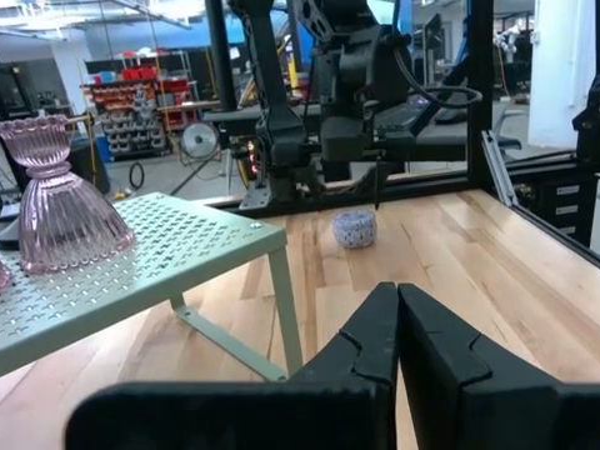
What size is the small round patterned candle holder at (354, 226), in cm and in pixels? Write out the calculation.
Real size ≈ 6.0 cm
Opposite edges: (333, 229), (376, 229)
Apparent size = 376 - 333 = 43 px
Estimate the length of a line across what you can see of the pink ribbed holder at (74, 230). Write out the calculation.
Real size ≈ 9.4 cm
Opposite edges: (47, 116), (80, 264)
Apparent size = √((80 - 47)² + (264 - 116)²) = 152 px
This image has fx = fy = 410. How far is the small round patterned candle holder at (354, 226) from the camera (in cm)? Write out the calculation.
Distance = focal length × real size / apparent size = 410 × 6.0 / 43 = 57.2 cm
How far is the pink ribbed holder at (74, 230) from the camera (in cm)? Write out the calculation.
Distance = focal length × real size / apparent size = 410 × 9.4 / 152 = 25.4 cm
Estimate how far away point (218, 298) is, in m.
0.474
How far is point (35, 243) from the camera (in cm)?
25.1
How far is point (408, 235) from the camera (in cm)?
58.7
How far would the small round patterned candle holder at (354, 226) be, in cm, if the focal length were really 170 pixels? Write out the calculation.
Distance = focal length × real size / apparent size = 170 × 6.0 / 43 = 23.7 cm
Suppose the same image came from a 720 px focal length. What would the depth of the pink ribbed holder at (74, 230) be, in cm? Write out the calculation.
Distance = focal length × real size / apparent size = 720 × 9.4 / 152 = 44.5 cm
